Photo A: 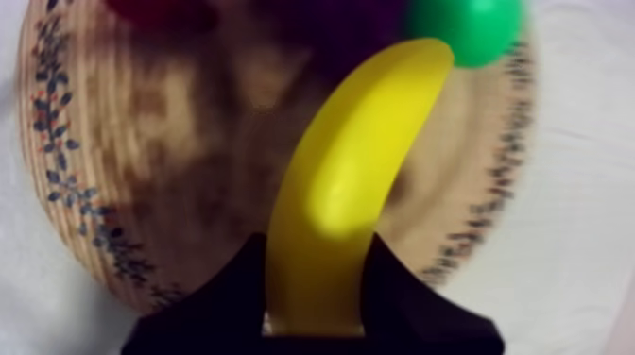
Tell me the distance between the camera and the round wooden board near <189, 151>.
16.7 centimetres
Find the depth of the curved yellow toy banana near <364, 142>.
10.4 centimetres
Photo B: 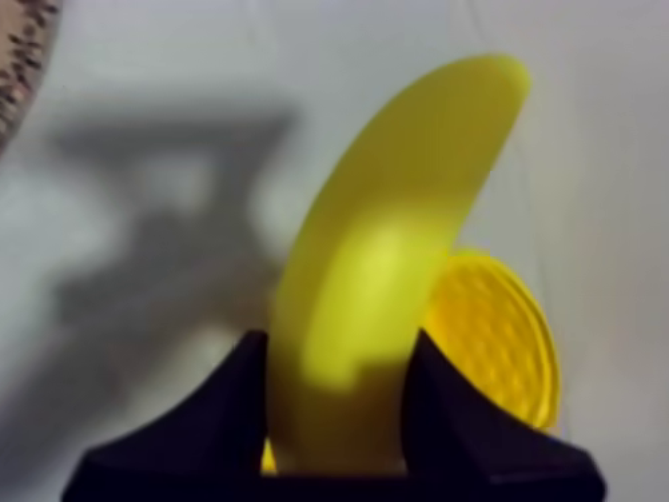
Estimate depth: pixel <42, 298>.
27.0 centimetres
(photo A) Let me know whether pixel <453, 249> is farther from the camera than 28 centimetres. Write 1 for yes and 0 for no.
0
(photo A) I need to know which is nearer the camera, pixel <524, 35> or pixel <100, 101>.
Pixel <100, 101>
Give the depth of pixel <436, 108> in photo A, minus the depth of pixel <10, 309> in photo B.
-5.4 centimetres
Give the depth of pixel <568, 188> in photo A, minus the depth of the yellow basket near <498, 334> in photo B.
-8.7 centimetres
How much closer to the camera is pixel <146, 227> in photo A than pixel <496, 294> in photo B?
15.3 centimetres
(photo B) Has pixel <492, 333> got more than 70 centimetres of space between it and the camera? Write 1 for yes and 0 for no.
0
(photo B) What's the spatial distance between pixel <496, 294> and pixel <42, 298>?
27.9 centimetres
